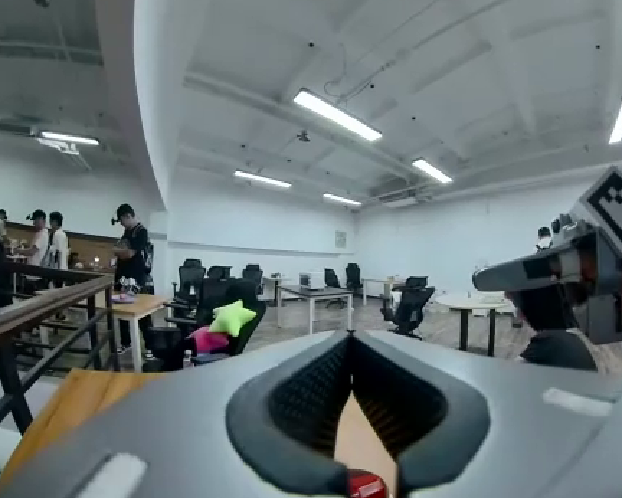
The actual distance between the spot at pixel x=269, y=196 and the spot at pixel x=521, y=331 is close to six hundred forty-seven centimetres.
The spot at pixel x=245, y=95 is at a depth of two hundred sixty-eight centimetres.
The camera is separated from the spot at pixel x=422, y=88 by two hundred forty centimetres.
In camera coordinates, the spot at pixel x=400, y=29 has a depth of one hundred fifty-eight centimetres.
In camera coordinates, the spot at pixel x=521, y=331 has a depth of two hundred fifty-two centimetres.
